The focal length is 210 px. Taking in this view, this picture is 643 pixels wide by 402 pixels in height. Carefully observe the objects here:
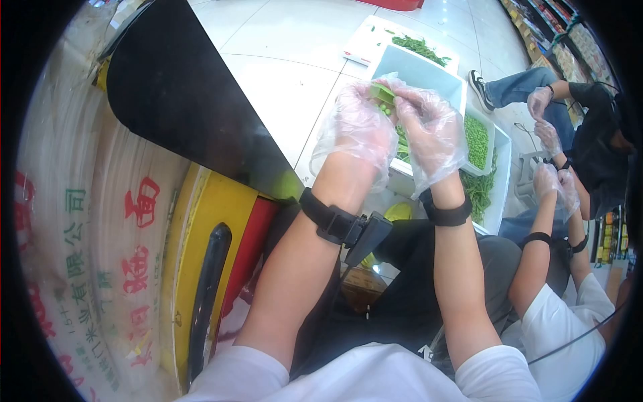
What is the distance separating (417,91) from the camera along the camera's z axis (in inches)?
7.81

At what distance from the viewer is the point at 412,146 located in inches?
8.54

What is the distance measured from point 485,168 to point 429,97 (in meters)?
0.690

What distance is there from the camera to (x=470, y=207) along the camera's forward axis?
218 mm

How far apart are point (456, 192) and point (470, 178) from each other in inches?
26.68

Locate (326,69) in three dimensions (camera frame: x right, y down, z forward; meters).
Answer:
(-0.009, -0.640, 0.840)

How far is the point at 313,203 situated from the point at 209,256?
0.119 metres

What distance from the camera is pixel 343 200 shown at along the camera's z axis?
21.1 centimetres

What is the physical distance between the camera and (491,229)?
2.148 ft

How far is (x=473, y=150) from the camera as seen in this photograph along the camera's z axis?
0.666m

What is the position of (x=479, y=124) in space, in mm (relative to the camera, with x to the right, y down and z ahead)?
(691, -354, 697)

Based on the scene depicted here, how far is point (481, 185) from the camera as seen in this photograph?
27.61 inches

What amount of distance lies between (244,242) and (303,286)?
0.091m

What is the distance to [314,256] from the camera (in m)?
0.216

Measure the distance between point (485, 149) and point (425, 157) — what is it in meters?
0.748

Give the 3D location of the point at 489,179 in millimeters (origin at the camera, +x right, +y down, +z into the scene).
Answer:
(725, -100, 710)

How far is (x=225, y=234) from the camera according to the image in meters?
0.159

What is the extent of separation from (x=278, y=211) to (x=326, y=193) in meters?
0.120
